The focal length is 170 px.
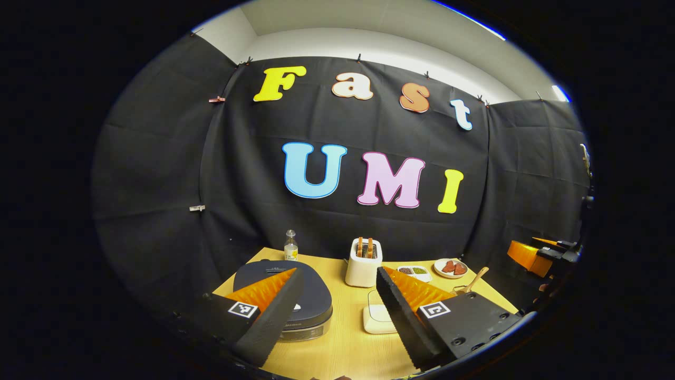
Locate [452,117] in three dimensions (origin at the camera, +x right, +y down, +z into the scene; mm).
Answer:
(707, -530, 775)

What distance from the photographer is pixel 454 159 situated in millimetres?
798

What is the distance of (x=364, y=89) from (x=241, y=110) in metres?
0.723

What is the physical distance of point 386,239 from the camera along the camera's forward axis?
822mm

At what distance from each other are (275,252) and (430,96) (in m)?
1.358

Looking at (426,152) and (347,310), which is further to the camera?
(426,152)

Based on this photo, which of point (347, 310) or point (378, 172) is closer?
point (347, 310)

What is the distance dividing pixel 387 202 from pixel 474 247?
71.6 cm

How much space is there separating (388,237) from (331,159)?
0.541 metres

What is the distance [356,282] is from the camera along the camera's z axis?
0.565m

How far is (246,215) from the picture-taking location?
2.652 ft

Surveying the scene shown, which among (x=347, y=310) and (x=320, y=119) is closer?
(x=347, y=310)

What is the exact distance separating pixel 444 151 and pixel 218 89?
142.7cm

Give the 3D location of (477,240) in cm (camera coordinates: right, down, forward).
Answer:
(88.8, 34.8, 76.3)

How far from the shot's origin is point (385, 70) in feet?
2.488

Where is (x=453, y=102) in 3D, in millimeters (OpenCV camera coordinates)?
(761, -682, 761)

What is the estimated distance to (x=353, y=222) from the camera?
825 millimetres

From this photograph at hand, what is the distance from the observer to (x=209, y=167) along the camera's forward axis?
74.1 centimetres

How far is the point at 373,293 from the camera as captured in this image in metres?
0.531

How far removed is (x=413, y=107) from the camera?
0.785 meters

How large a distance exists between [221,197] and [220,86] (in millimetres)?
805
